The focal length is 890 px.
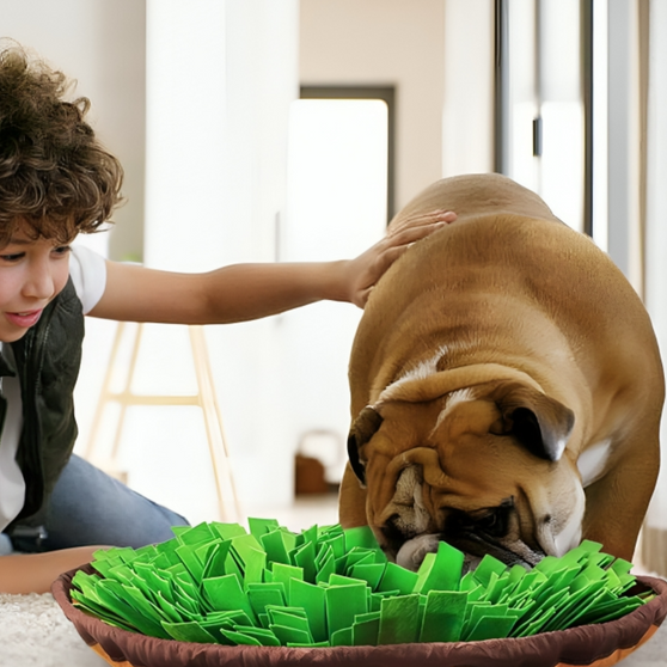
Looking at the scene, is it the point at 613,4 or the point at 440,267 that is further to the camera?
the point at 613,4

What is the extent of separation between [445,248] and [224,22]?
8.48 feet

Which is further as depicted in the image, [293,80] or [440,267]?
[293,80]

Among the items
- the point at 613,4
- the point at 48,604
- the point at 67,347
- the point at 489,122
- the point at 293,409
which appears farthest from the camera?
the point at 293,409

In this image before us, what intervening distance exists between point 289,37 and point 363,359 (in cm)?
262

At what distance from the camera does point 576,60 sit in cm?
246

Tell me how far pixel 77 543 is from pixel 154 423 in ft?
6.52

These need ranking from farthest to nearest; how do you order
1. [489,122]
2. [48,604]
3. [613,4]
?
[489,122]
[613,4]
[48,604]

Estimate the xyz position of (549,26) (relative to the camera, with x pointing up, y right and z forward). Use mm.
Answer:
(937, 659, 2740)

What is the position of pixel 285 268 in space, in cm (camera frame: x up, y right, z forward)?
(10, -7, 134)

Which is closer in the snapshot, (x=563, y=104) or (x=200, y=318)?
(x=200, y=318)

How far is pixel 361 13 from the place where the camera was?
168 inches

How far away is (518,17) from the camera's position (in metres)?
3.03

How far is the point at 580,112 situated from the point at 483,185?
1178mm

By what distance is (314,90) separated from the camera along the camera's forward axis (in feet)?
14.2

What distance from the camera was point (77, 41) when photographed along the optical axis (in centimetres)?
353

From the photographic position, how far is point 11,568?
3.29ft

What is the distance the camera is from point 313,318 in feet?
13.5

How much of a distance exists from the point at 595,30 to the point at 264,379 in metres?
1.86

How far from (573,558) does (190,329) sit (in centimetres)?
225

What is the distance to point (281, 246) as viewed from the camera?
3644 mm

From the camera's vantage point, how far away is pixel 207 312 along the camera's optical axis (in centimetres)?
139

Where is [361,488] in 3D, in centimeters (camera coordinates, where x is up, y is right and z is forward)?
(-19, 4, 112)
